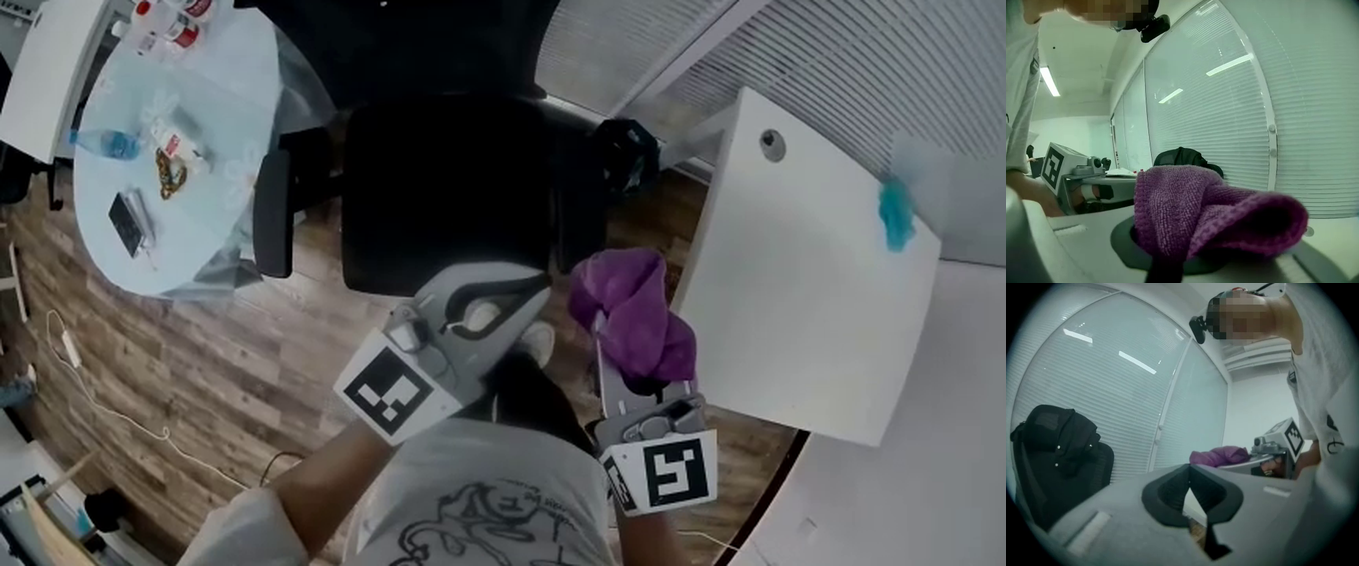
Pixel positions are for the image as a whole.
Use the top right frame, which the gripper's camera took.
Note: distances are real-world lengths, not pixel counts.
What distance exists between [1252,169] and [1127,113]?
6.656 feet

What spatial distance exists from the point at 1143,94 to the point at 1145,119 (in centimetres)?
32.9

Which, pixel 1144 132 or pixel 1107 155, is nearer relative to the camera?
pixel 1144 132

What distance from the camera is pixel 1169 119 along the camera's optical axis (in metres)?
0.878

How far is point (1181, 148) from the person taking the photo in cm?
62.1

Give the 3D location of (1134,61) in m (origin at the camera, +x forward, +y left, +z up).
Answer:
(1.402, 0.815, 1.388)

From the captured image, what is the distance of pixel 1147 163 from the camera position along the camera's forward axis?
4.212 feet

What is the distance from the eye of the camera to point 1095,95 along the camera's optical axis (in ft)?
9.833

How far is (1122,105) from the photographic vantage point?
6.516 ft

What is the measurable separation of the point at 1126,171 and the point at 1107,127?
2.651 m

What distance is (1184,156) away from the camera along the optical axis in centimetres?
58.1

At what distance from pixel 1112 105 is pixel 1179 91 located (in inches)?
129.88

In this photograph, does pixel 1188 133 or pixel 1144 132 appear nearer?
pixel 1188 133

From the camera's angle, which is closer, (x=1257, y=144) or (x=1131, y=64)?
(x=1257, y=144)

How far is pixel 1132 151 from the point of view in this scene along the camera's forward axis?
166.8 centimetres

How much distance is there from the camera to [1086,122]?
278.8 centimetres

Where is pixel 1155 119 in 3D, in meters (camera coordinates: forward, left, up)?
(1.039, 0.284, 0.235)
